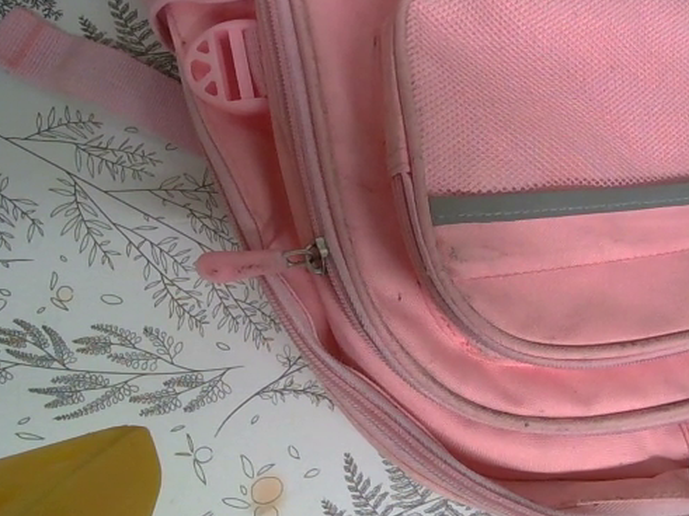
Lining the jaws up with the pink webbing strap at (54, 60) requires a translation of 15.3 centimeters left and 4.4 centimeters up.
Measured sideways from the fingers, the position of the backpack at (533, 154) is 3.9 centimeters right.
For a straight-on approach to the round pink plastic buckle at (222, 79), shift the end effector 7.0 centimeters left and 4.2 centimeters up.
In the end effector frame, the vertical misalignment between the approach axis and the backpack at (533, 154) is 1.6 centimeters up.
